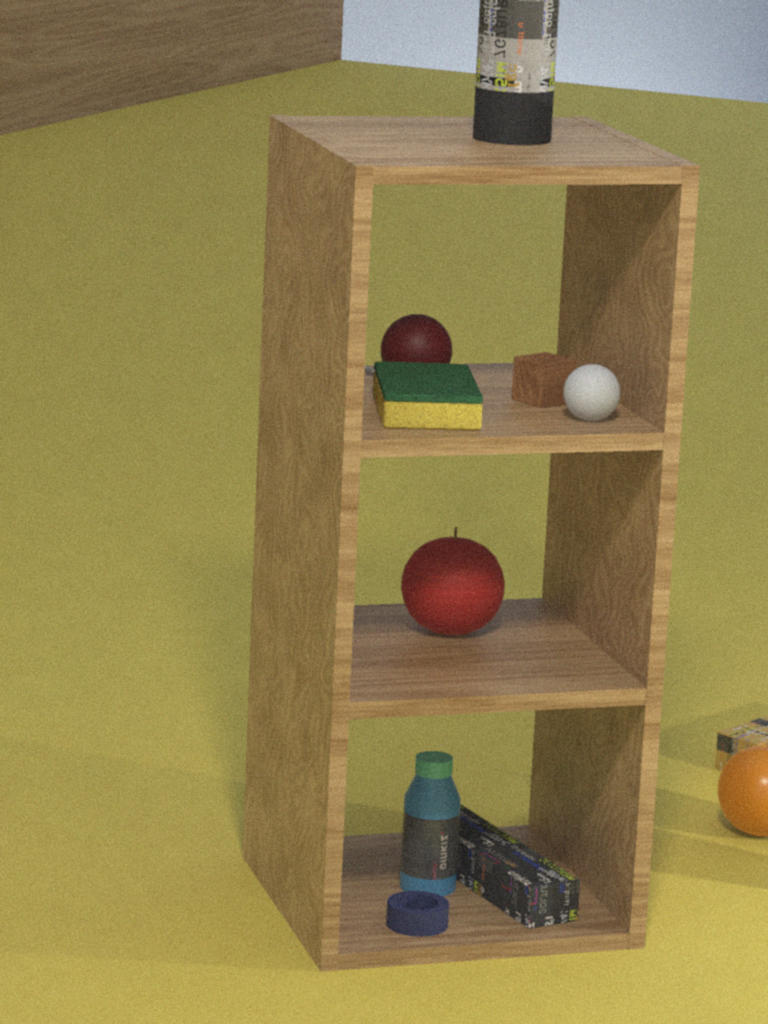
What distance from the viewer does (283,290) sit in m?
2.544

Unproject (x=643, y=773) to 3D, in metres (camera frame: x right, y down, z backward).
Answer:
(0.200, 0.202, -2.533)

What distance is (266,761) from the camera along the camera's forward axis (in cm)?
263.9

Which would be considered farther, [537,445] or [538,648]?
[538,648]

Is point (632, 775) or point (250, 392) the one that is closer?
point (632, 775)

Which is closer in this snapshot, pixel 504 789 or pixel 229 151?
pixel 504 789

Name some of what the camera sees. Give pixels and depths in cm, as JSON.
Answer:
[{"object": "bottle", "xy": [430, 826], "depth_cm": 260.6}, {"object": "box", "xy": [514, 875], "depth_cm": 258.0}]

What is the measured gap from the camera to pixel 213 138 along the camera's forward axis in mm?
6599

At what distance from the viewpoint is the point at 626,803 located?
2.564 m

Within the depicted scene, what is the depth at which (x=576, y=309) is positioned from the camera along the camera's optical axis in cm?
264.0

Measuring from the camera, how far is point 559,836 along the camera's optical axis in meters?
2.718

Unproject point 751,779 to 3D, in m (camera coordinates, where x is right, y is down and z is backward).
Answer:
(0.313, 0.228, -2.795)

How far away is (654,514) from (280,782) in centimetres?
37.3

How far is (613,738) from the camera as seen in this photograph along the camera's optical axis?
2.588 m

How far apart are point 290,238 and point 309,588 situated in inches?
10.60

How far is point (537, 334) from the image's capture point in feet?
15.942

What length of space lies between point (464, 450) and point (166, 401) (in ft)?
6.359

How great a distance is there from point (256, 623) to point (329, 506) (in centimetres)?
24.9
